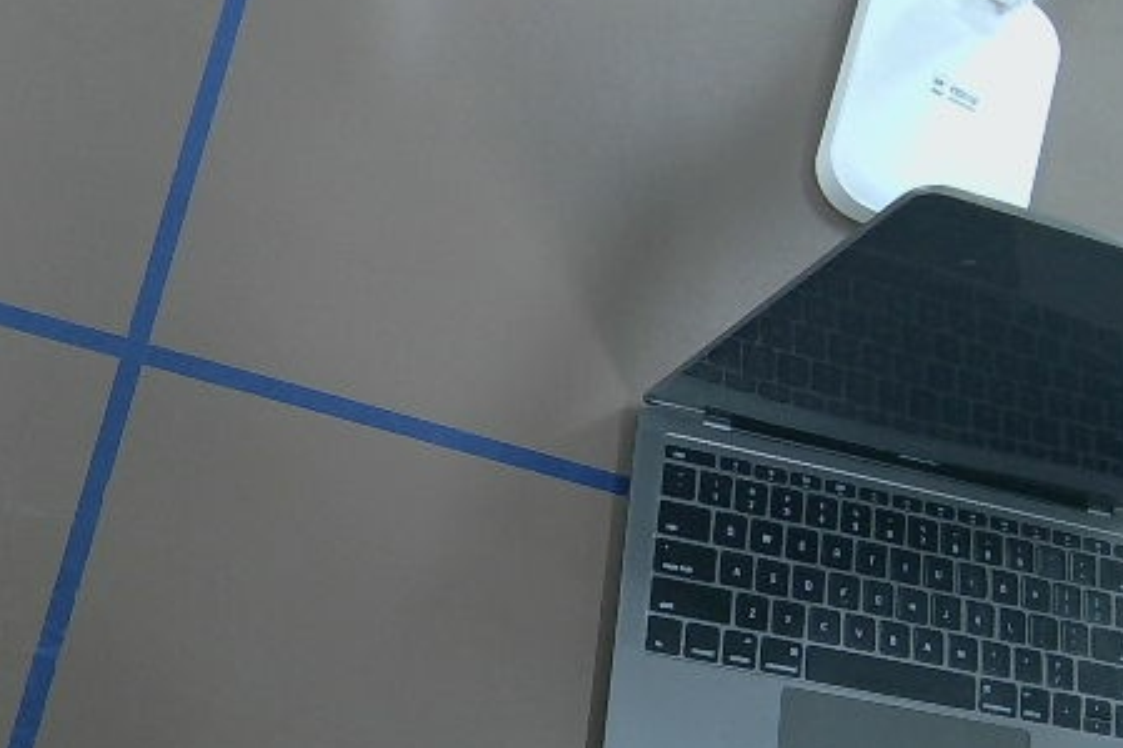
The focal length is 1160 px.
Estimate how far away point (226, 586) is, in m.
0.511
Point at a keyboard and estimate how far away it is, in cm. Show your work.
Location: (821, 579)
Opposite edges: (884, 694), (920, 497)
Size in the image = sqrt((920 - 884)**2 + (694 - 497)**2) = 200 px
True size ~ 10.2 cm
Depth = focal length * true size / size in the image = 1160 * 10.2 / 200 = 59.2 cm
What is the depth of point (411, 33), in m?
0.585
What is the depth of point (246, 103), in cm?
55.8
